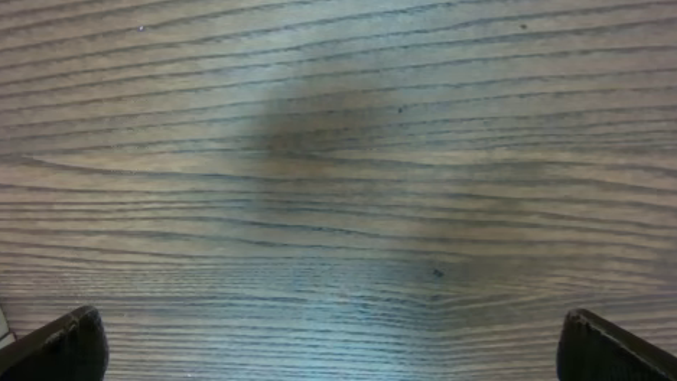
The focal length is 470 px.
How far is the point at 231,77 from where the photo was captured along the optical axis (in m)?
0.21

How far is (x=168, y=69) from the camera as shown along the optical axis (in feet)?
0.70

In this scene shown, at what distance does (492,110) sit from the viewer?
215 millimetres

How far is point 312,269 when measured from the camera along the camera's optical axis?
0.23 m

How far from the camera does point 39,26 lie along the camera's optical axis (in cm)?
20.9

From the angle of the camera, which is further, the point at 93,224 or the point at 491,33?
the point at 93,224

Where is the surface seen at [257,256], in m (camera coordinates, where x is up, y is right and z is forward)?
(-0.032, -0.040, 0.233)

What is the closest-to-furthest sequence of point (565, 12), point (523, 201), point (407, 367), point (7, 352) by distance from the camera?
point (7, 352) → point (565, 12) → point (523, 201) → point (407, 367)

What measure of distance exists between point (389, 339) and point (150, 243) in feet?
0.42

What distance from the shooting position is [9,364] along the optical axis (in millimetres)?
69

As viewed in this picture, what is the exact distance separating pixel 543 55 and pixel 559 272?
0.342 feet

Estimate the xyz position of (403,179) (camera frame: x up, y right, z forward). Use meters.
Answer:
(0.005, 0.031, 0.223)

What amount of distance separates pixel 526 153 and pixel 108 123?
19.7 centimetres

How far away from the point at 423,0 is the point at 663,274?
17.6 centimetres

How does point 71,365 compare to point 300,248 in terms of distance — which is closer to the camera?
point 71,365

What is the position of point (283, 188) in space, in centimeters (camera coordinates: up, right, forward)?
(0.1, -2.6, 22.5)

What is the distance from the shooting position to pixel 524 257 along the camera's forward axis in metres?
0.23

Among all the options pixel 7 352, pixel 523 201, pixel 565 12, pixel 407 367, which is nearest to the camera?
pixel 7 352

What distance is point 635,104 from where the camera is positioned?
213mm

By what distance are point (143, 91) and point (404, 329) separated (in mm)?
172

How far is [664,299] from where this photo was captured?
9.25 inches

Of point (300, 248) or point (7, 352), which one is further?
point (300, 248)

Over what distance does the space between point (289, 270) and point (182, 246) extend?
54 mm
